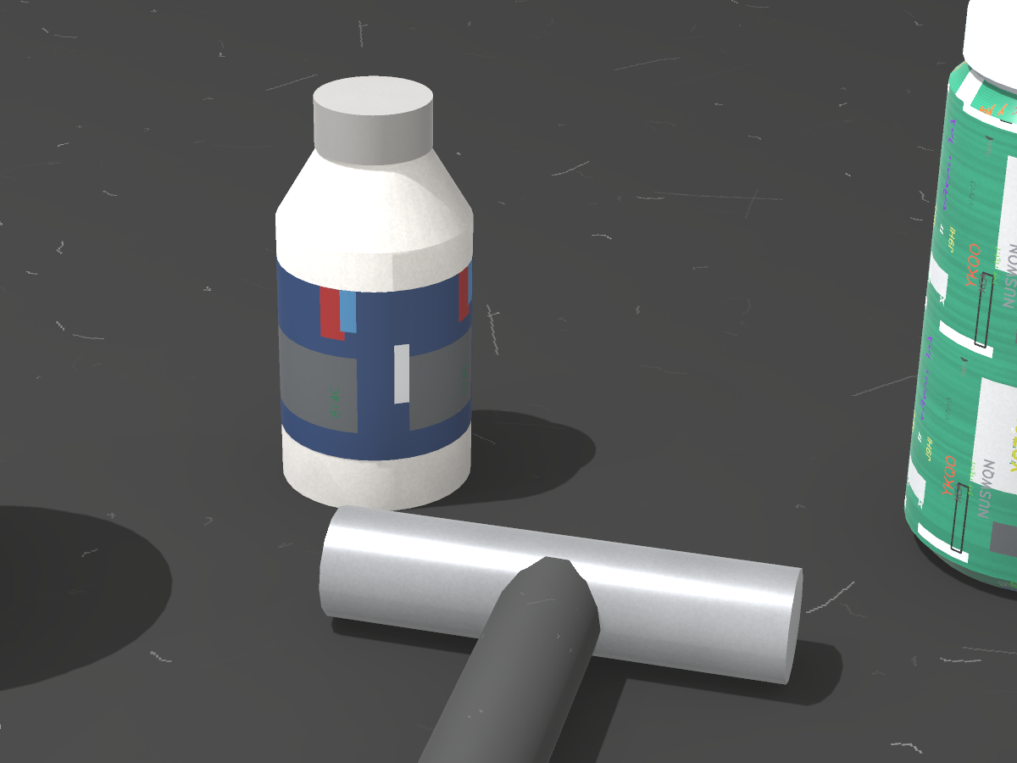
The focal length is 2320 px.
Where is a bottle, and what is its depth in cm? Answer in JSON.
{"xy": [375, 305], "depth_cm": 57.8}
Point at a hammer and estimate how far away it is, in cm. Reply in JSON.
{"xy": [551, 616], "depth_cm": 51.3}
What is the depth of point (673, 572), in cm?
52.9
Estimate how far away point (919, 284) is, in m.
0.742
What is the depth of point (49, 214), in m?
0.783
